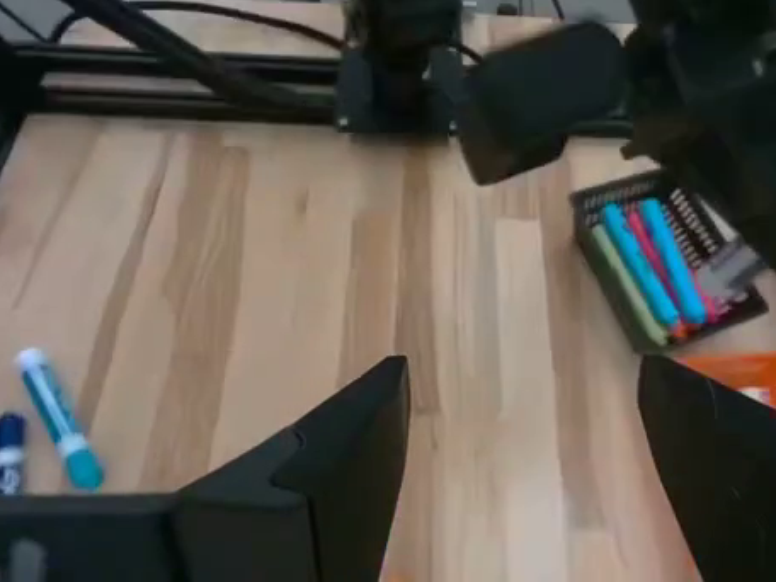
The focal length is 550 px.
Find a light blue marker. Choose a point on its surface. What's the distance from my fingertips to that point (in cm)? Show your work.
Where the fingertips would meet: pixel (524, 372), depth ~ 10.9 cm
Light blue marker: pixel (664, 310), depth ~ 46.1 cm
Ahead = object depth - fingertip depth = 46.1 - 10.9 = 35.2 cm
Right of the fingertips ~ 15.1 cm
Down from the fingertips ~ 0.9 cm
Total distance = sqrt(ahead**2 + right**2 + down**2) = sqrt(35.2**2 + 15.1**2 + 0.9**2) = 38.3 cm
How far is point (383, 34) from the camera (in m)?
0.46
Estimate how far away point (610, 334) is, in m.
0.48
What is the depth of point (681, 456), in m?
0.09
